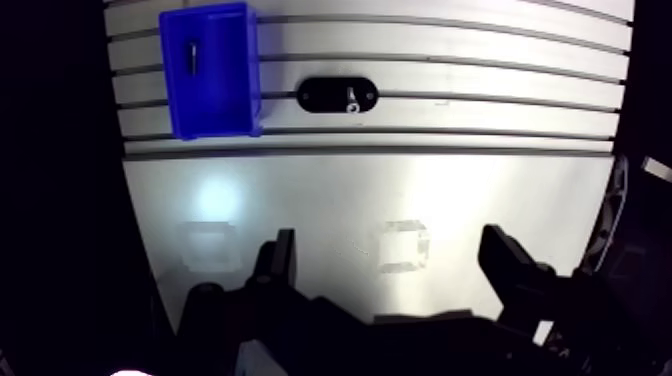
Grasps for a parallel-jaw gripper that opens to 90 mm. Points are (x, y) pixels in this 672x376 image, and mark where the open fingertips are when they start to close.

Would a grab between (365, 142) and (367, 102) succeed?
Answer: No

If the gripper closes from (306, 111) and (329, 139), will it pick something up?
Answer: No

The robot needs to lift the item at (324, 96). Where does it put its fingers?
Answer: [[349, 79], [350, 120]]

